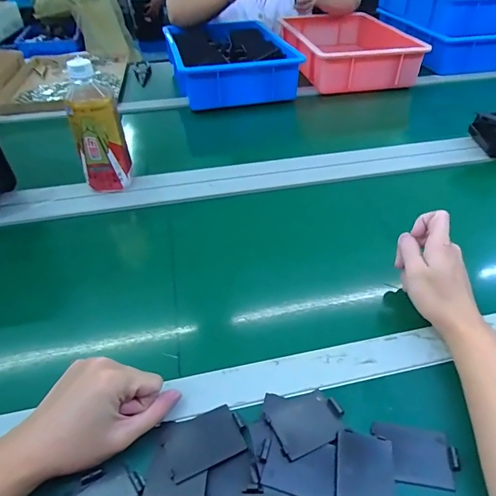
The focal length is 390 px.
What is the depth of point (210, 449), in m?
0.32
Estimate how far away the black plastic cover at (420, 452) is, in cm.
31.7
